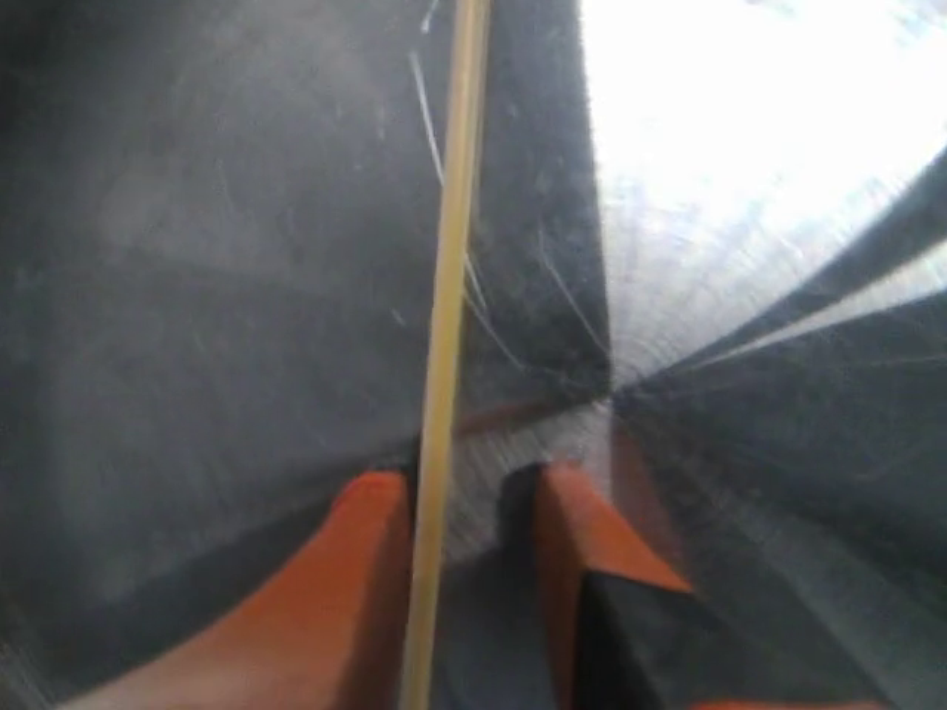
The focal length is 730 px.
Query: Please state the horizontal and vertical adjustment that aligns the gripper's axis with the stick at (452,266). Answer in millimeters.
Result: 5 millimeters to the left and 36 millimeters up
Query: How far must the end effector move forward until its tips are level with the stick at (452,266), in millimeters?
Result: 22 millimeters
